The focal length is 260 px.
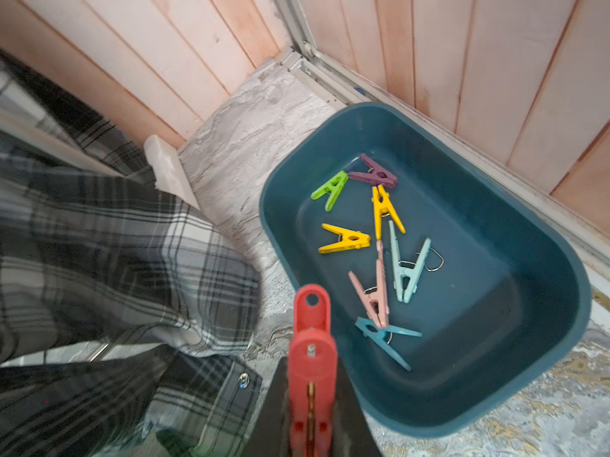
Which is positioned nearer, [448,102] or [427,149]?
[427,149]

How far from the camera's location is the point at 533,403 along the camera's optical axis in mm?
185

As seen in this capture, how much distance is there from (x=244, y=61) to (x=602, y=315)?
533 mm

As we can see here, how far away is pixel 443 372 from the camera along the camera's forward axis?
0.21m

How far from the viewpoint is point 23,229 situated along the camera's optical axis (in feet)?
0.73

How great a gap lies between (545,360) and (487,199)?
102 mm

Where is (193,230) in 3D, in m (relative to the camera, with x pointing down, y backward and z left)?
(0.002, -0.295, 0.127)

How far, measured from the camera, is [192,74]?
0.42 m

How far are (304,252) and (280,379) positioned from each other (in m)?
0.21

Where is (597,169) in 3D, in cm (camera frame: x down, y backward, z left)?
(-4.4, -19.8, -23.4)

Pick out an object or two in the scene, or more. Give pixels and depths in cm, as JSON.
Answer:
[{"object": "red clothespin", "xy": [310, 348], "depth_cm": 7.3}, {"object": "dark teal bin", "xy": [554, 277], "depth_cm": 16.8}]

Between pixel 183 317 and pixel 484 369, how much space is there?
0.920 feet

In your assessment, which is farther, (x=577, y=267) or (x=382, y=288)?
(x=382, y=288)

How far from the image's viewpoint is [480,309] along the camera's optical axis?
21.2 centimetres

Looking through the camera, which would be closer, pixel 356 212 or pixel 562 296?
pixel 562 296

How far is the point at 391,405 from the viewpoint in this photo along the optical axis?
18.3 centimetres

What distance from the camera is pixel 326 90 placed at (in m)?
0.39

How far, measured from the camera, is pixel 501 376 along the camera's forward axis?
0.513 ft
